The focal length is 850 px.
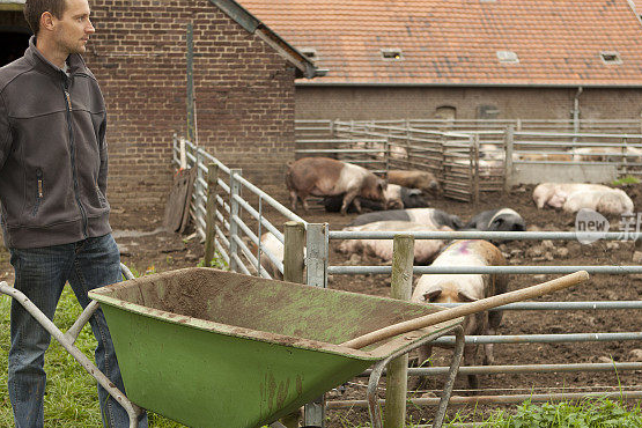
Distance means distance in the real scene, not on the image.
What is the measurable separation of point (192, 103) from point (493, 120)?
12.7 m

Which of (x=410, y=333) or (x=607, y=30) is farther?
(x=607, y=30)

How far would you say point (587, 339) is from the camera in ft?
15.2

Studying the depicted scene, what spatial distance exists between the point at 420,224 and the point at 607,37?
65.1 feet

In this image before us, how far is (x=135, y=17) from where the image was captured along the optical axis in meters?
13.6

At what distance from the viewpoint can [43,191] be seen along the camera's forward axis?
12.4 ft

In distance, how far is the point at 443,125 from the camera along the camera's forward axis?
25.6m

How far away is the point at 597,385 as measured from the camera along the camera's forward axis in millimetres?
5243

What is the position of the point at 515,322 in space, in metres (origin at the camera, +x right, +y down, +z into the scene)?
(1.63, 0.91, 7.07)

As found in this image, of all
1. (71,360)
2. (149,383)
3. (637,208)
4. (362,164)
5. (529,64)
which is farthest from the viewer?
(529,64)

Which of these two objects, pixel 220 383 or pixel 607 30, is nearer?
pixel 220 383

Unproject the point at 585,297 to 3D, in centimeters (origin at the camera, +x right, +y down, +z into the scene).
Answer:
(247, 78, 781)

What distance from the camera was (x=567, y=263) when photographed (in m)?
9.51

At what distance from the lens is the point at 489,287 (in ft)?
21.5

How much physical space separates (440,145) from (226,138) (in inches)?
211

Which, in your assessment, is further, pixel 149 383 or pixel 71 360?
pixel 71 360

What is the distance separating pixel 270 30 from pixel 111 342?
10.8 meters

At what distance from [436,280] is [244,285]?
8.53ft

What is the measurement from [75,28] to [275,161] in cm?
1093

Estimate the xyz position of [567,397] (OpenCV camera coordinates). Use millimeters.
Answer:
(1398, 1041, 4750)

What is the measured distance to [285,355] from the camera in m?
3.00

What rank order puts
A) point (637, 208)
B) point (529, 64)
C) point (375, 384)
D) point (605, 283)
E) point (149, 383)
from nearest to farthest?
point (375, 384) < point (149, 383) < point (605, 283) < point (637, 208) < point (529, 64)

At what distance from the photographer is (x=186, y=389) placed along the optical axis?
331cm
